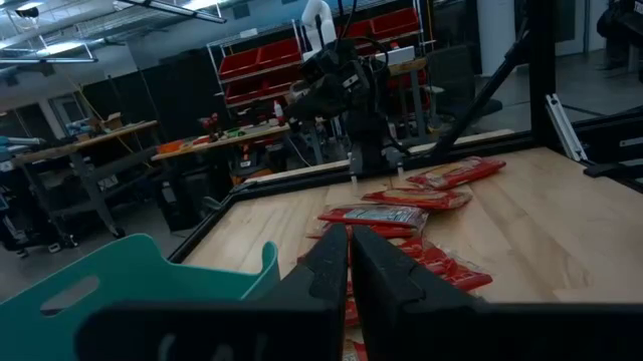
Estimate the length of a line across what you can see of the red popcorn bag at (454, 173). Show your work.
Actual size ≈ 16.5 cm
Edge pixels: (421, 184), (496, 160)
Apparent size = √((496 - 421)² + (184 - 160)²) = 79 px
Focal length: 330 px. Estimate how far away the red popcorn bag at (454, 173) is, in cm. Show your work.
Distance = focal length · actual size / apparent size = 330 · 16.5 / 79 = 68.9 cm
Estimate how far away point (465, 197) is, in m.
0.558
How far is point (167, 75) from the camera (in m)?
4.166
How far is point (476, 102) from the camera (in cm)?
71.4
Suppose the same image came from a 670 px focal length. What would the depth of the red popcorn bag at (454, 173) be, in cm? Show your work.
Distance = focal length · actual size / apparent size = 670 · 16.5 / 79 = 139.9 cm
